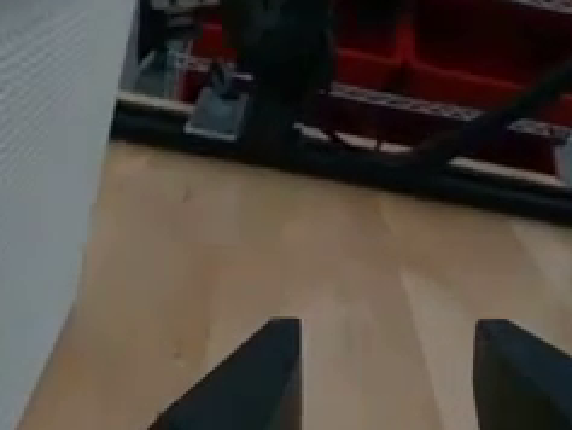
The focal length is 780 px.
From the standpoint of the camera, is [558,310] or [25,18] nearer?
[25,18]

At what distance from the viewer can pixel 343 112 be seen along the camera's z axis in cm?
227.5

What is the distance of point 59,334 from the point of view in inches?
16.66

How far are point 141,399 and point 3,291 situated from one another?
142 mm

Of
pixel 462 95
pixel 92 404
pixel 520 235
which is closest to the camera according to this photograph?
pixel 92 404

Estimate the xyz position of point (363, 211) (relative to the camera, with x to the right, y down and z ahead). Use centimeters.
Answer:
(7.0, -0.3, 70.1)

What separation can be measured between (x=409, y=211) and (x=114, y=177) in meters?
0.268

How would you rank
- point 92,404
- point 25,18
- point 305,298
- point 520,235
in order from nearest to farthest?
point 25,18, point 92,404, point 305,298, point 520,235

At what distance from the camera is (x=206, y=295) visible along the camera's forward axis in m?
0.498

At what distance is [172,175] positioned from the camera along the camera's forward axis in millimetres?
694

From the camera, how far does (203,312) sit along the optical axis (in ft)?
1.564

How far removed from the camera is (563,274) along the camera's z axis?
0.656 m

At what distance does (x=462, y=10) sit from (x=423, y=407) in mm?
1932

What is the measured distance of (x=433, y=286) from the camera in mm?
581

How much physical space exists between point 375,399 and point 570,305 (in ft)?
0.809

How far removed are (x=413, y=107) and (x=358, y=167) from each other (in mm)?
1510

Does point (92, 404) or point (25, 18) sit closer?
point (25, 18)

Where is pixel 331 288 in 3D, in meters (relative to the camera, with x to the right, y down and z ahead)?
(0.033, 0.051, 0.543)

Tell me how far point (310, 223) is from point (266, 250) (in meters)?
0.080

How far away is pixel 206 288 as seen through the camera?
1.667ft

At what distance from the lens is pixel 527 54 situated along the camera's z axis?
2223 millimetres

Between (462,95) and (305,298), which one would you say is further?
(462,95)

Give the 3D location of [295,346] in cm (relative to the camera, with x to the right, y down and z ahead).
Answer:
(0.1, 1.6, 9.7)
